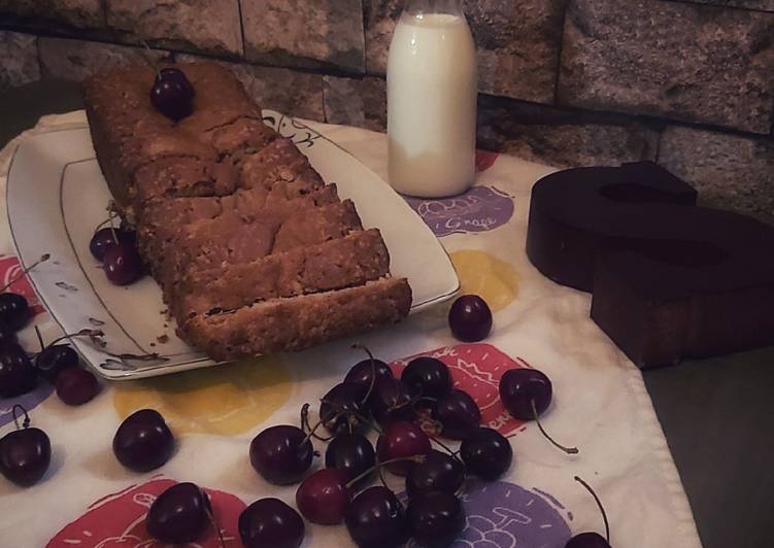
Please work out how wide the cherry cake loaf is. A rough figure will do. Reply in plain English. Approximately 0.10 m.
What's farther from the viewpoint: the white ceramic plate or the dark cherry @ column 143, row 441? Reply in plain English. The white ceramic plate, I'd say.
Guess how far the cherry cake loaf is from the lens. A rough figure will do. Reply in plain English. 0.67 m.
